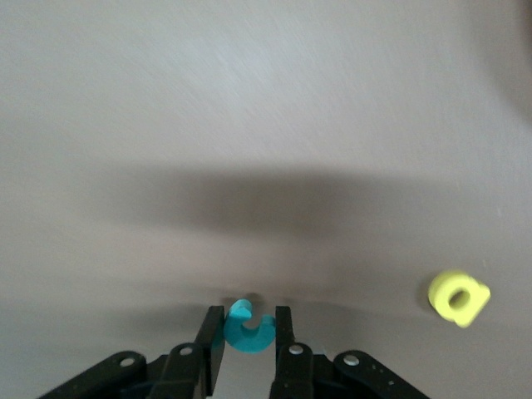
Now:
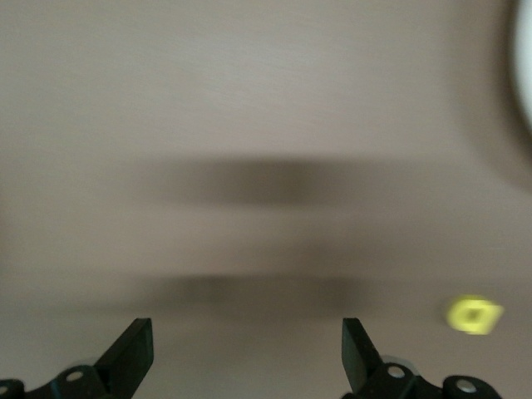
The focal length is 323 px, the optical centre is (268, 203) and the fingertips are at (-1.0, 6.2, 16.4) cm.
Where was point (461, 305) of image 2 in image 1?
[447, 283]
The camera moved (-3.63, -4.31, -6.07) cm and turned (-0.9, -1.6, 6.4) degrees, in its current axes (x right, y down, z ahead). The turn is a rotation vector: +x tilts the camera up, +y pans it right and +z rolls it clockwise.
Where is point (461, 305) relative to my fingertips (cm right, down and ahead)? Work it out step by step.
Match in image 1: (447, 283)
Lens distortion: small
Corrected for the turn = (447, 283) rotated by (0.9, 1.6, -6.4) degrees = (466, 258)
Disparity in y = 258 − 305 = -47 px
Pixels from centre = 258 − 203 = 55 px
Depth = (focal length × move down − pixels from centre × move ahead) / disparity = (323 × (-4.31) − 55 × (-6.07)) / (-47) = (-1392.13 − (-333.85)) / (-47) = -1058.28 / (-47) = 22.5 cm
Right of the camera = (x − centre x) × depth / focal length = (461 − 268) × 22.5 / 323 = 13.4 cm
Down from the camera = (y − centre y) × depth / focal length = (305 − 203) × 22.5 / 323 = 7.1 cm
Offset = (right, down, depth) − fingertips = (13.4, 7.1, 22.5) − (-1.0, 6.2, 16.4) = (14.4, 0.9, 6.1) cm
Would closing now pinch that exact spot? no
